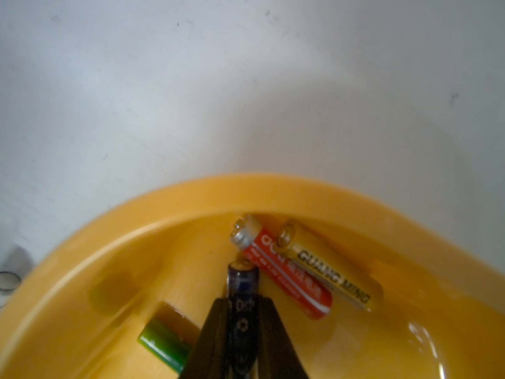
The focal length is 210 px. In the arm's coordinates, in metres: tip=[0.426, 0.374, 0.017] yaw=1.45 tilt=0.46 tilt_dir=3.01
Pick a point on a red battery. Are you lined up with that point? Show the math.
Red battery: at (284, 275)
Spot straight below the gripper: (239, 309)
Gap right in the image ~ 0.018 m
Gap up in the image ~ 0.019 m
Image right, in the arm's axes = (cos(yaw), sin(yaw)) = (cos(1.45), sin(1.45)) = (0.121, 0.993)
Image up, in the arm's axes = (-sin(yaw), cos(yaw)) = (-0.993, 0.121)
Move = gap right * image right + gap up * image up = 0.018 * (0.121, 0.993) + 0.019 * (-0.993, 0.121) = (-0.017, 0.020) m
Target = tip + move = (0.426, 0.374) + (-0.017, 0.020) = (0.409, 0.394) m
Length of the move = sqrt((-0.017)**2 + 0.020**2) = 0.026 m
Lined up (within 0.02 m)? 0.026 >= 0.02, so no
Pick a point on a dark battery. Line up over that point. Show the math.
Dark battery: at (243, 275)
Spot straight below the gripper: (239, 309)
Gap right in the image ~ 0.002 m
Gap up in the image ~ 0.020 m
Image right, in the arm's axes = (cos(yaw), sin(yaw)) = (cos(1.45), sin(1.45)) = (0.121, 0.993)
Image up, in the arm's axes = (-sin(yaw), cos(yaw)) = (-0.993, 0.121)
Move = gap right * image right + gap up * image up = 0.002 * (0.121, 0.993) + 0.020 * (-0.993, 0.121) = (-0.020, 0.004) m
Target = tip + move = (0.426, 0.374) + (-0.020, 0.004) = (0.406, 0.378) m
Length of the move = sqrt((-0.020)**2 + 0.004**2) = 0.02040 m
Already lined up (within 0.02 m)? 0.02040 >= 0.02, so no
